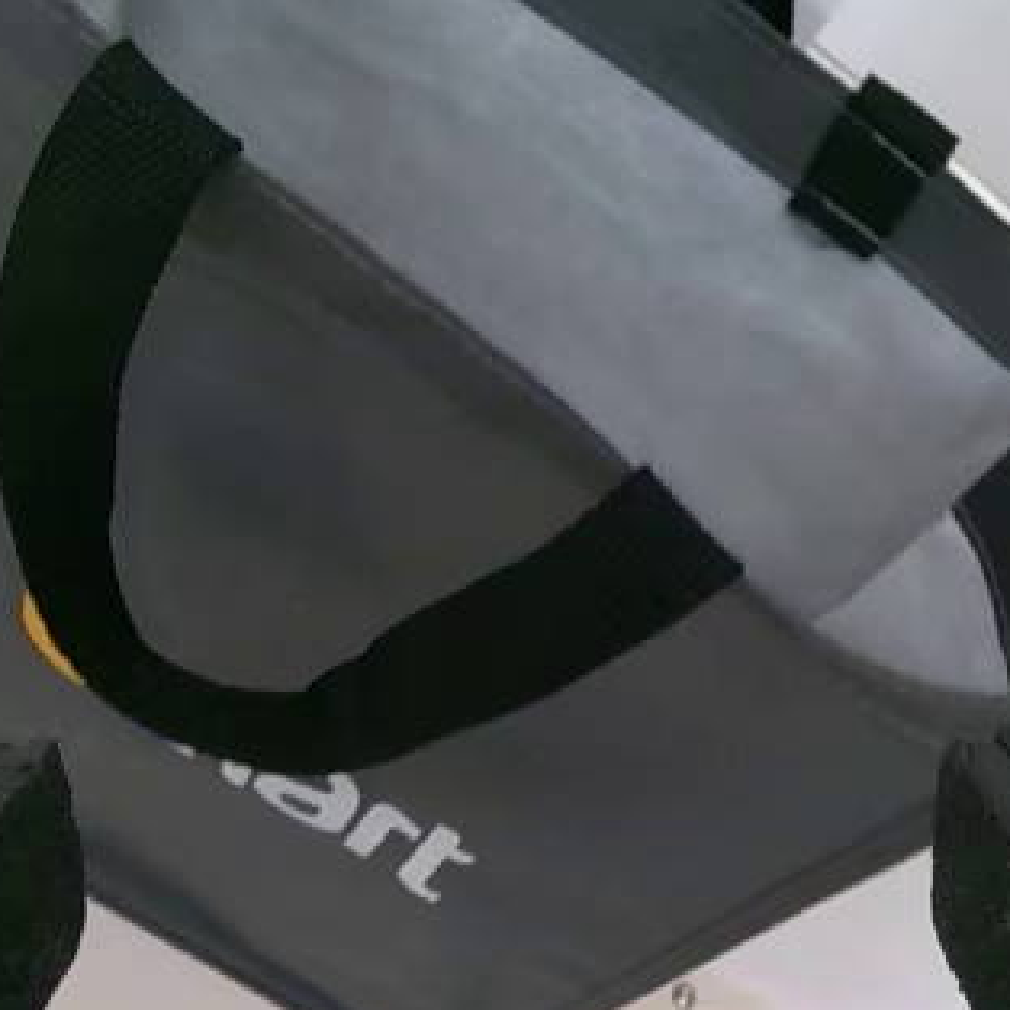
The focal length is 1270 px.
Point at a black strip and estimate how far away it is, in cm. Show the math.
Position in the image: (870, 168)
Endpoints: (821, 231), (913, 107)
Span in the image = sqrt((913 - 821)^2 + (231 - 107)^2) = 154 px
Actual span: about 3.6 cm
Depth = focal length * actual span / span in the image = 1270 * 3.6 / 154 = 29.7 cm
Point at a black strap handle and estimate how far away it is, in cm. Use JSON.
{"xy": [127, 159], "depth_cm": 20.9}
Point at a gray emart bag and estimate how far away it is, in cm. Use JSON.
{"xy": [500, 355], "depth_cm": 22.8}
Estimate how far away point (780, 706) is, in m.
0.271
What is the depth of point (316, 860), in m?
0.412
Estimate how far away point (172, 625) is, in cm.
32.0
